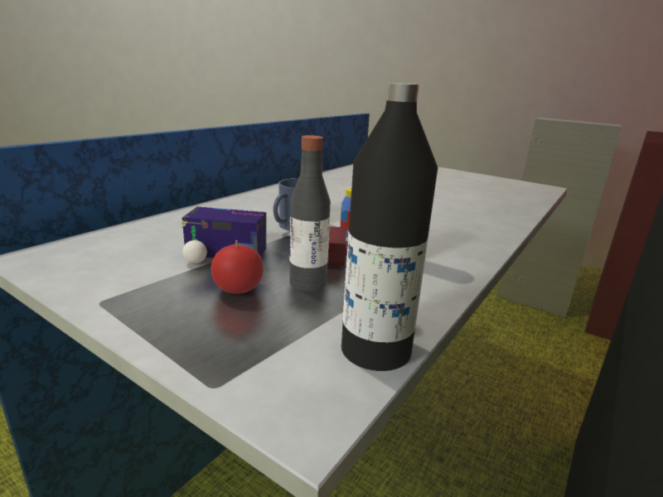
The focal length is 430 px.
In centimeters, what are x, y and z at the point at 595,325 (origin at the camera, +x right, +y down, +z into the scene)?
(142.3, 41.3, 232.0)

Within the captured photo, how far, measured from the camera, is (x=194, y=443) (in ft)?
4.54

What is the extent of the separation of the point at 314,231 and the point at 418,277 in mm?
209

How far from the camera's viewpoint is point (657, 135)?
2.24 m

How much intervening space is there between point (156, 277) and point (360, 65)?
2.40 m

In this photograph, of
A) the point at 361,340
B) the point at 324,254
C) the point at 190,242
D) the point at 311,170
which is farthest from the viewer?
the point at 190,242

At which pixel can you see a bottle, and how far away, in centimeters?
(310, 220), 62.6 centimeters

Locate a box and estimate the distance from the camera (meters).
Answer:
(225,229), 0.743 meters

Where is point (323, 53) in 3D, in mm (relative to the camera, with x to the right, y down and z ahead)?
(-49, -1221, 2692)

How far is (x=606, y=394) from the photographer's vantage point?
1.12 metres

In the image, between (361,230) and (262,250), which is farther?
(262,250)

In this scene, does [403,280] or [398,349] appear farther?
[398,349]

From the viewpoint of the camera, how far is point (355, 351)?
502 millimetres

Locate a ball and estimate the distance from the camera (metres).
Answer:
(194,252), 0.721 metres

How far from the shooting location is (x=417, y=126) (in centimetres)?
42.1

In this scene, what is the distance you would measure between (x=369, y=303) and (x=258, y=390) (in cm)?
15.1

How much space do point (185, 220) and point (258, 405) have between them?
0.41 metres

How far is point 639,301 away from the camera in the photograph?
1034mm

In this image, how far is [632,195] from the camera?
205.7 cm

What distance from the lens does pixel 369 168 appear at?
16.59 inches
